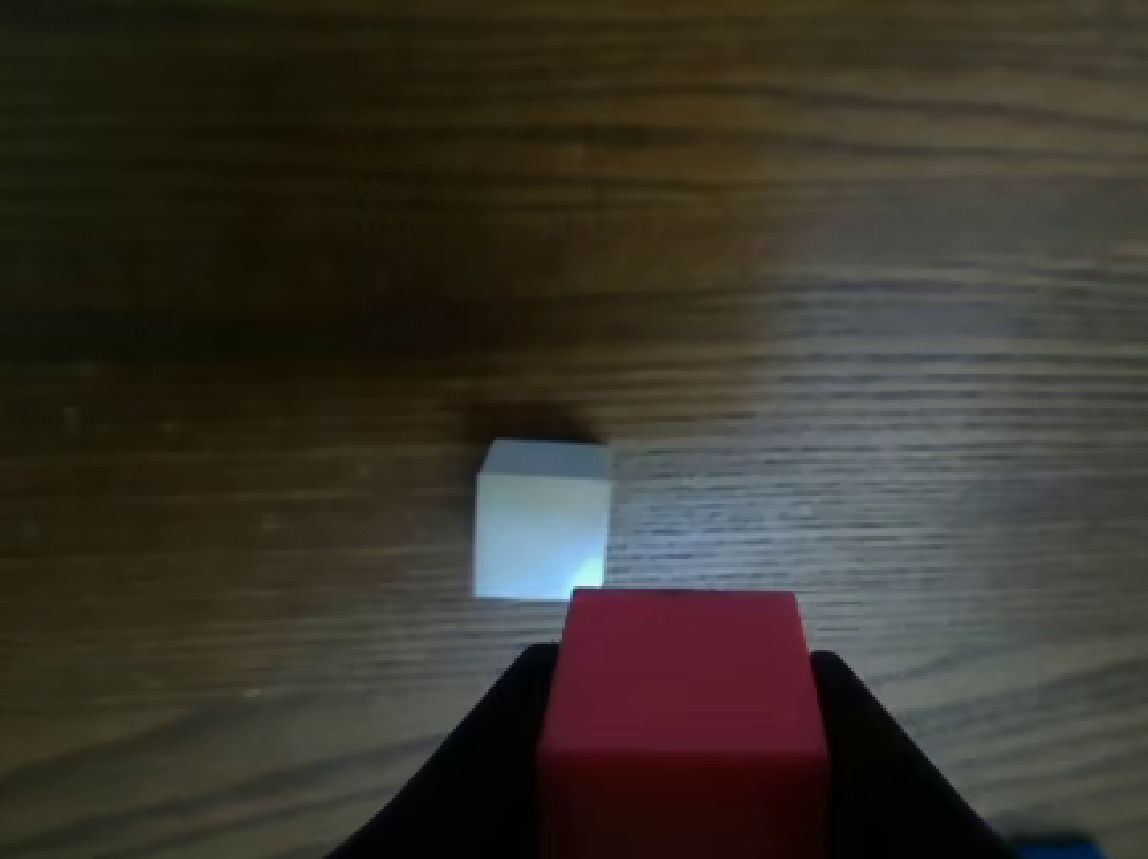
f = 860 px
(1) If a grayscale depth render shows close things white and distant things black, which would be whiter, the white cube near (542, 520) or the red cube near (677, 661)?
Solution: The red cube
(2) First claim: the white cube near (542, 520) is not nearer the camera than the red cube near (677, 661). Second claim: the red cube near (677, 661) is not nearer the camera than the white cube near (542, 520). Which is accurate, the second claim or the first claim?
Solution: The first claim
